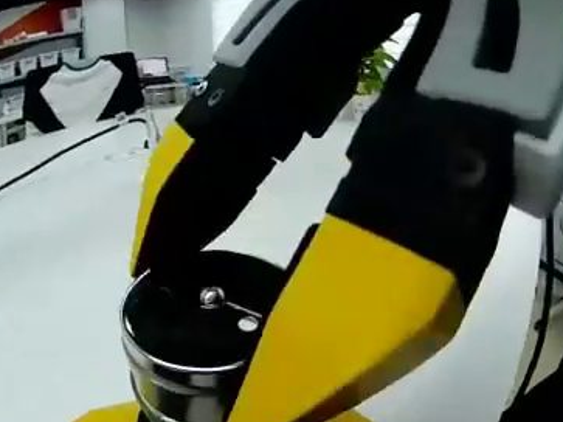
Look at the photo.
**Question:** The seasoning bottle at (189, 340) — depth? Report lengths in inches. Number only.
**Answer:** 2.6

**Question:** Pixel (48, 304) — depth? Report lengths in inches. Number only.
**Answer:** 6.7

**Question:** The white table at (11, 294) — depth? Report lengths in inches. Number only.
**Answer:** 6.8

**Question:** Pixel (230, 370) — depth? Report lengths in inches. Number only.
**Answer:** 2.4

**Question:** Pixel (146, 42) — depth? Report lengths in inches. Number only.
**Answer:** 181.2

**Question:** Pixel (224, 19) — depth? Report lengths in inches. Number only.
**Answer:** 149.3

